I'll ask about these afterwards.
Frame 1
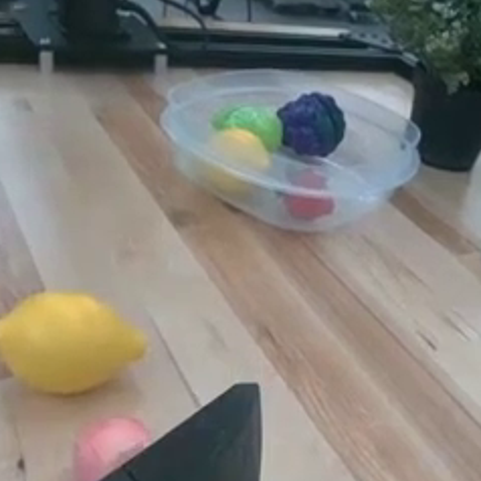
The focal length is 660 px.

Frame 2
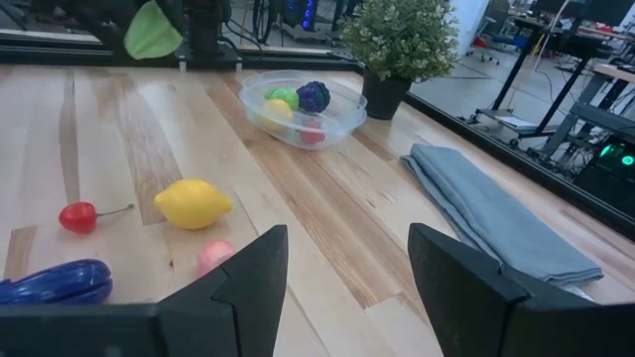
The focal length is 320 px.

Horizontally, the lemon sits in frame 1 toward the left.
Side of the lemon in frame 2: left.
